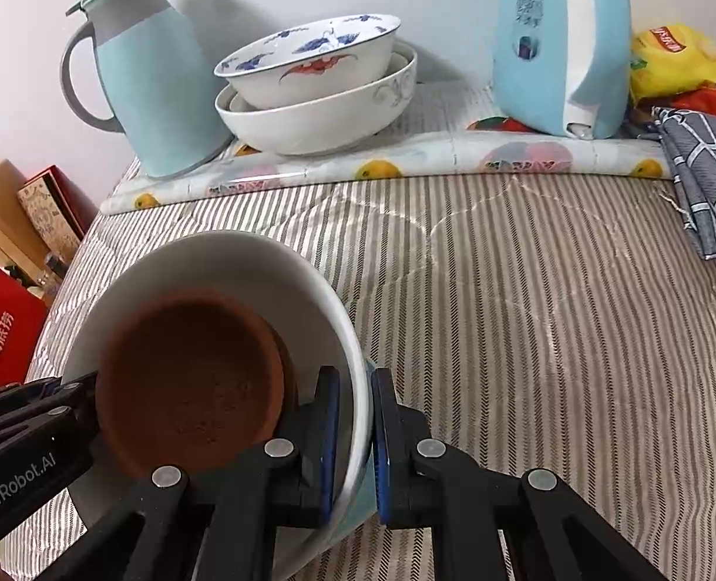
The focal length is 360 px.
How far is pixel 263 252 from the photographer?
0.121 metres

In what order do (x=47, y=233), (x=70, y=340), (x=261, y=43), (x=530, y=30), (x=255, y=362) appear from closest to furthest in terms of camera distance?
1. (x=255, y=362)
2. (x=530, y=30)
3. (x=70, y=340)
4. (x=261, y=43)
5. (x=47, y=233)

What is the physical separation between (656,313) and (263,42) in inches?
17.66

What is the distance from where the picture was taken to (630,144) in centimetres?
23.5

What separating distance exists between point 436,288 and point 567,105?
20.4 centimetres

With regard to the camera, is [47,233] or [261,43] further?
[47,233]

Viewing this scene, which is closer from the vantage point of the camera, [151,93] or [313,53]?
[151,93]

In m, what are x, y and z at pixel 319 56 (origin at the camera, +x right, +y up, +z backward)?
(-0.028, 0.169, -0.222)

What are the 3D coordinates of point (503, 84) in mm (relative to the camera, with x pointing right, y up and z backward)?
(141, 199, -290)

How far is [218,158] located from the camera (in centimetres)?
37.2

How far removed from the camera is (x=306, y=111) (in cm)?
24.2

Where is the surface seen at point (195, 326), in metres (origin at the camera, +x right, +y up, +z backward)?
(-0.061, -0.014, -0.125)

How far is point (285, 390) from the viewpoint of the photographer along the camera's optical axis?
105mm

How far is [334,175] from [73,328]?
29.6 cm

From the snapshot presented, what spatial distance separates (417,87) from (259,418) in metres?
0.401

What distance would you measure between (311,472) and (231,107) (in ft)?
1.072

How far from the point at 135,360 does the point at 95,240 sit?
1.095ft

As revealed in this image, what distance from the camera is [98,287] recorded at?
0.302 m

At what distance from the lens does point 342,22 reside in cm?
32.2

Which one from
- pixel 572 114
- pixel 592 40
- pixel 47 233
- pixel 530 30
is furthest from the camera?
pixel 47 233

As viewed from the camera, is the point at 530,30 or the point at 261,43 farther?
the point at 261,43

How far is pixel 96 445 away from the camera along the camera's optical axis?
100 mm

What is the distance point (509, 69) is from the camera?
268 mm
